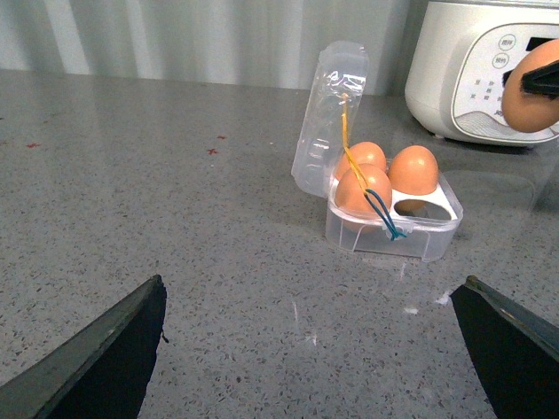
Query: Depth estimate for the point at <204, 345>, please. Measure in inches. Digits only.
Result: 8
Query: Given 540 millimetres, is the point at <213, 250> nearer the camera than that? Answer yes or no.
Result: Yes.
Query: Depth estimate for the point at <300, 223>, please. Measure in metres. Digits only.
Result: 0.31
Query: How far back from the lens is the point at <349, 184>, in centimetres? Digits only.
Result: 26
